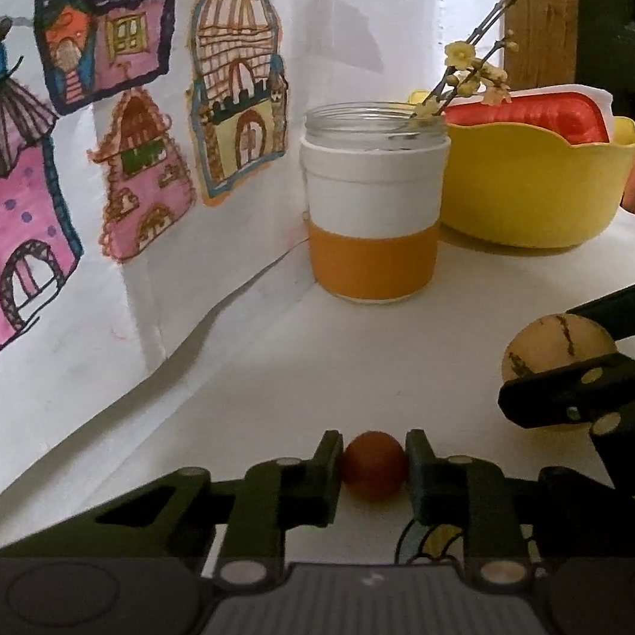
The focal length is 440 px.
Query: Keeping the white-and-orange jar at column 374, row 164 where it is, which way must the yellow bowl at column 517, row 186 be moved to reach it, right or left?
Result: Left
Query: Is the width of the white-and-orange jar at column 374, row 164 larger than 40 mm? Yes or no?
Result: Yes
